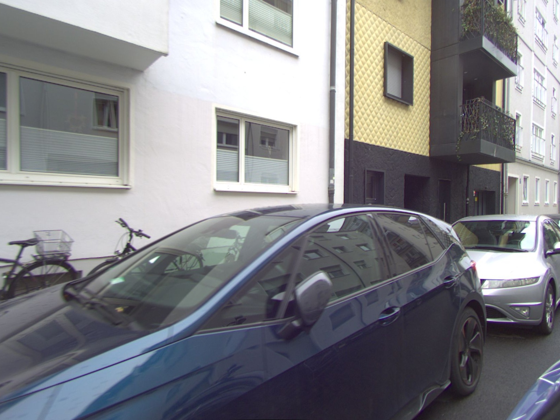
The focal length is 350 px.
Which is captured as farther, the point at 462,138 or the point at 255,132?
the point at 462,138

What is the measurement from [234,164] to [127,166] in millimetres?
1918

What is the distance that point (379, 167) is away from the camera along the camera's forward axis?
357 inches

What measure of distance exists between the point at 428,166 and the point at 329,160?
4.77 m

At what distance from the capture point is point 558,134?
2296 cm

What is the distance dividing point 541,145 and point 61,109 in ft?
76.9

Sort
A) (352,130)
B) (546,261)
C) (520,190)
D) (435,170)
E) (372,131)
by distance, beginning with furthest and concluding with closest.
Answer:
(520,190), (435,170), (372,131), (352,130), (546,261)

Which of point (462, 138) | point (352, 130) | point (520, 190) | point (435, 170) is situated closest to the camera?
point (352, 130)

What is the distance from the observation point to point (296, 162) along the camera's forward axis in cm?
720

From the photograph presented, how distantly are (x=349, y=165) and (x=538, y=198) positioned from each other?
1746cm

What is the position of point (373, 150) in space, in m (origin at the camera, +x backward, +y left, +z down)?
(-8.96, -2.41, -1.47)

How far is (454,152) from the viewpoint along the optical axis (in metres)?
10.6

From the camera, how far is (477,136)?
10.1 metres

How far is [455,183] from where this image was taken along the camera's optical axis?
1229cm

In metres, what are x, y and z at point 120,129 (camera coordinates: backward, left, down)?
(-4.86, 2.26, -1.10)

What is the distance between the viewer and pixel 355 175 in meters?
8.34

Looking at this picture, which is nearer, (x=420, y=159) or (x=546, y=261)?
(x=546, y=261)

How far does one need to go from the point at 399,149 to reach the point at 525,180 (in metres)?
12.5

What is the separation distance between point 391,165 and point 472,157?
13.4 ft

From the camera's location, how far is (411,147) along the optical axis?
10.3m

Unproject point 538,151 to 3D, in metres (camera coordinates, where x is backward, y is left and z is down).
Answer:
(-20.00, -14.61, -3.19)

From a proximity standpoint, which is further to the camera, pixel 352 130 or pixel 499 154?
pixel 499 154

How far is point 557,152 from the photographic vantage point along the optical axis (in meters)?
22.9
